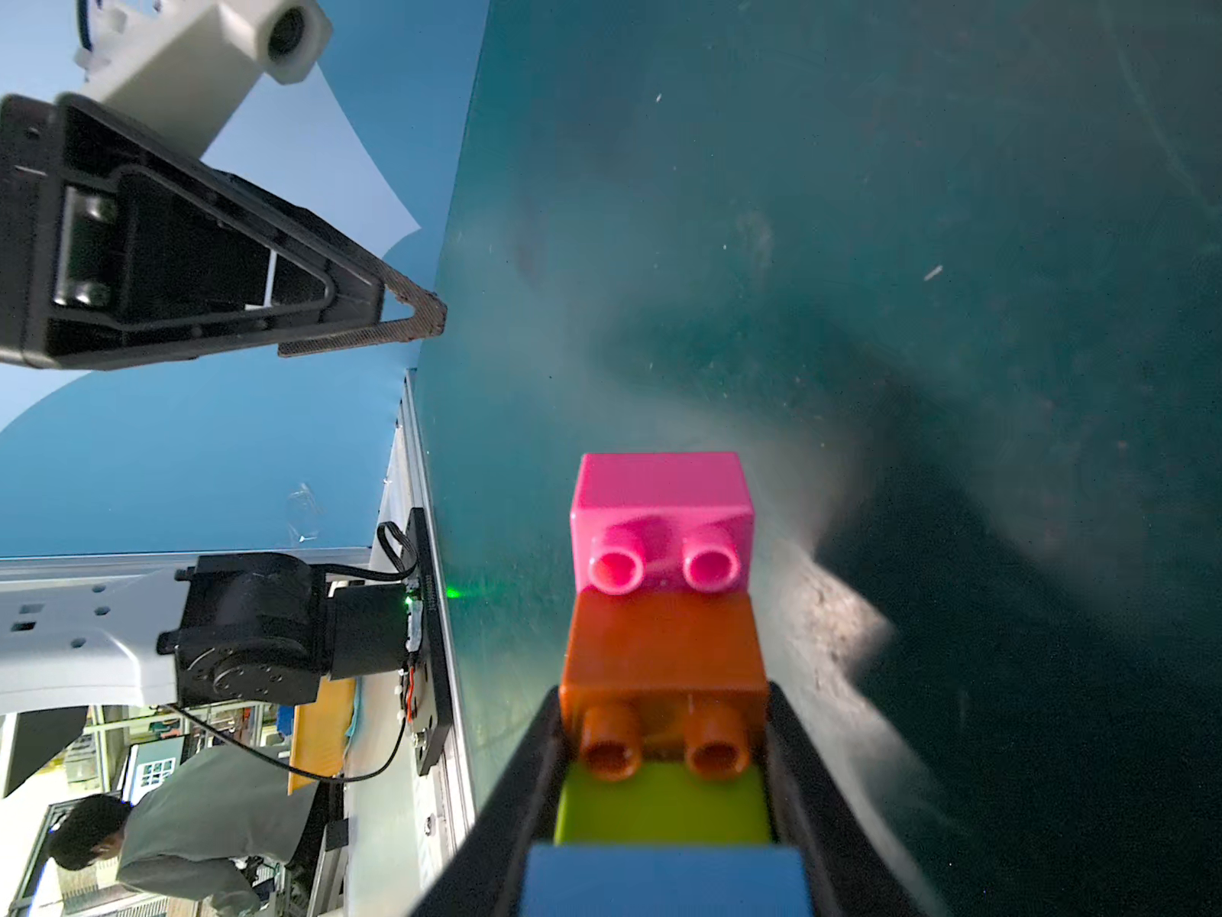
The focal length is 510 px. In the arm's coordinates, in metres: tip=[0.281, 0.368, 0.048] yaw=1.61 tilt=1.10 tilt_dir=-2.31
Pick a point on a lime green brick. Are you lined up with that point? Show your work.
Lime green brick: pixel (661, 807)
Spot straight below the gripper: (800, 713)
Gap right in the image ≈ 0.017 m (measured parallel to the ground, though from here the point appears left of the landing spot)
Gap up in the image ≈ -0.002 m
Image right, in the arm's axes = (cos(yaw), sin(yaw)) = (cos(1.61), sin(1.61)) = (-0.039, 0.999)
Image up, in the arm's axes = (-sin(yaw), cos(yaw)) = (-0.999, -0.039)
Move = gap right × image right + gap up × image up = 0.017 × (-0.039, 0.999) + (-0.002) × (-0.999, -0.039) = (0.001, 0.017) m
Goal = tip + move = (0.281, 0.368) + (0.001, 0.017) = (0.282, 0.385) m
Distance to move = √(0.001² + 0.017²) = 0.017 m
Lined up (within 0.02 m)? 0.017 < 0.02, so yes
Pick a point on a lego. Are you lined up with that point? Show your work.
Lego: pixel (661, 507)
Spot straight below the gripper: (800, 713)
Gap right in the image ≈ 0.011 m (measured parallel to the ground, though from here the point appears left of the landing spot)
Gap up in the image ≈ 0.039 m
Image right, in the arm's axes = (cos(yaw), sin(yaw)) = (cos(1.61), sin(1.61)) = (-0.039, 0.999)
Image up, in the arm's axes = (-sin(yaw), cos(yaw)) = (-0.999, -0.039)
Move = gap right × image right + gap up × image up = 0.011 × (-0.039, 0.999) + 0.039 × (-0.999, -0.039) = (-0.039, 0.009) m
Goal = tip + move = (0.281, 0.368) + (-0.039, 0.009) = (0.242, 0.377) m
Distance to move = √((-0.039)² + 0.009²) = 0.040 m
Lined up (within 0.02 m)? 0.040 ≥ 0.02, so no
